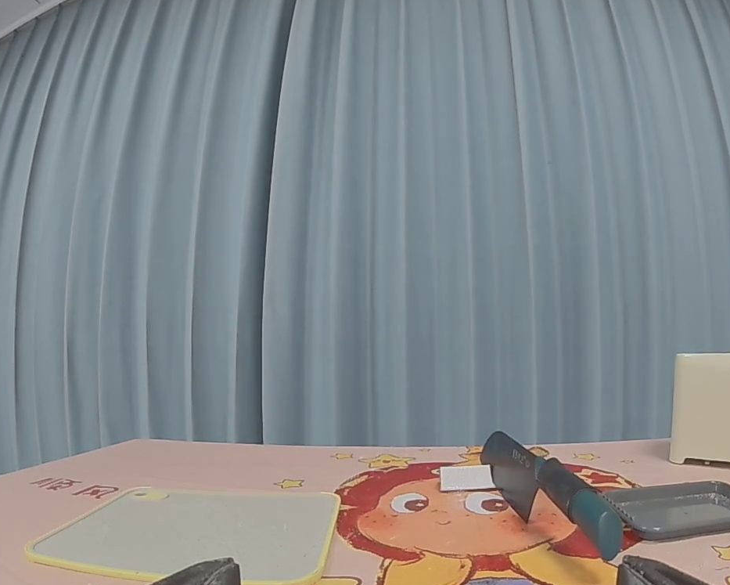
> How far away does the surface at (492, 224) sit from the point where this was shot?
126 cm.
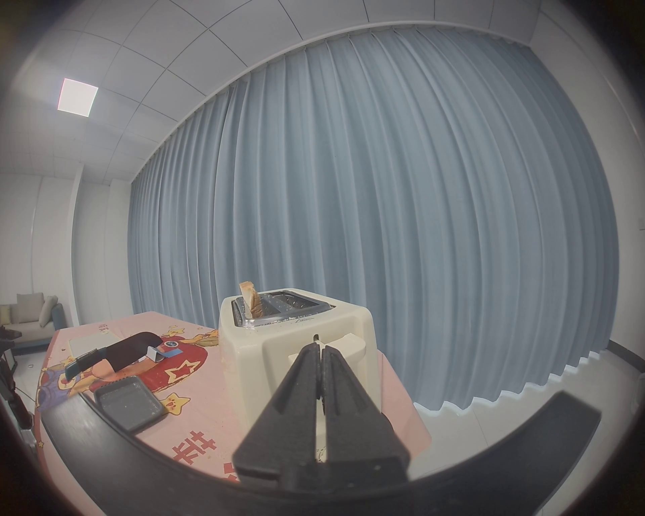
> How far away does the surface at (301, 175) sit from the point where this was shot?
101 cm.
